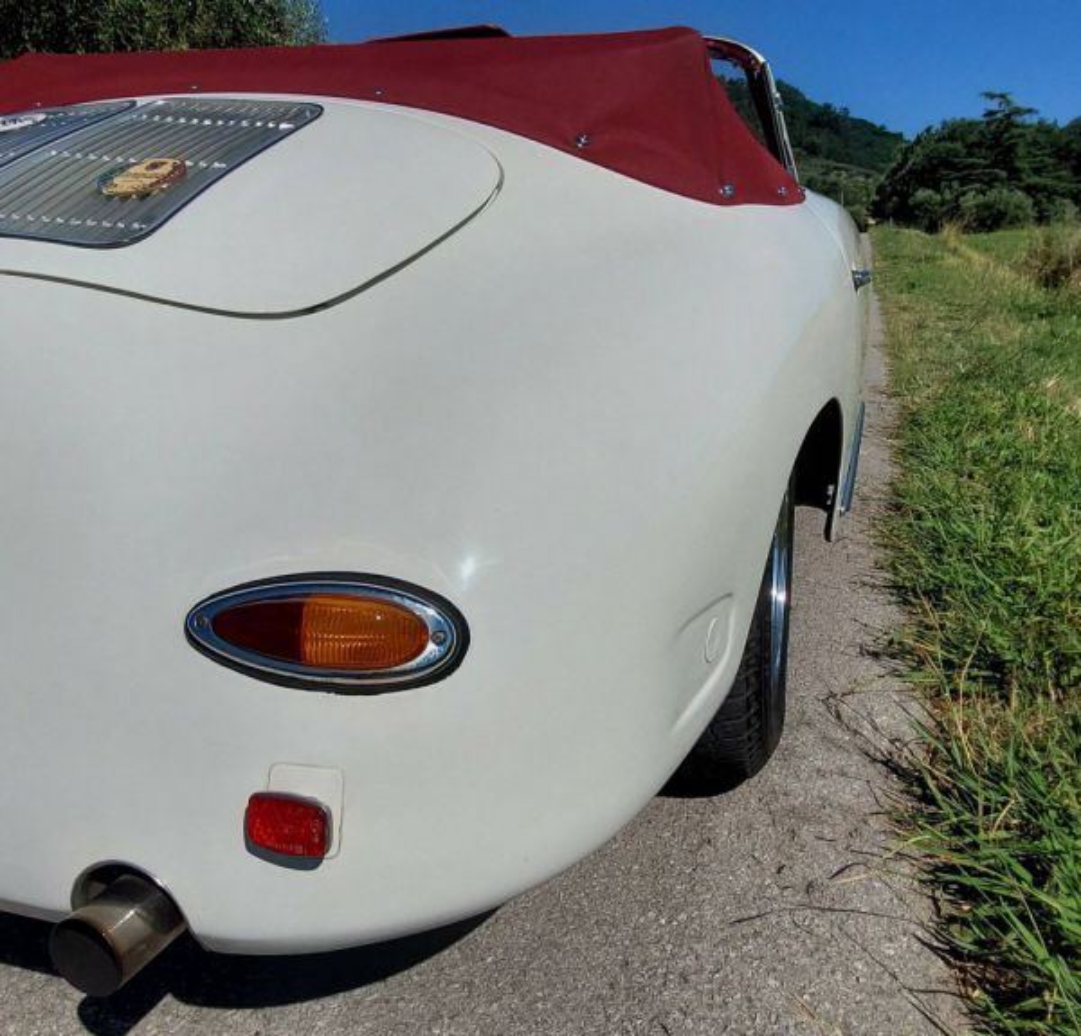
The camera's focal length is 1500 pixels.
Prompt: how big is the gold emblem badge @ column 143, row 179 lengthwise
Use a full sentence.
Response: The object referred to as the gold emblem badge @ column 143, row 179 is roughly 0.08 m long.

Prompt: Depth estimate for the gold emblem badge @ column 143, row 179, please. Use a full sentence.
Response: From the lens, the gold emblem badge @ column 143, row 179 is about 1.34 m away.

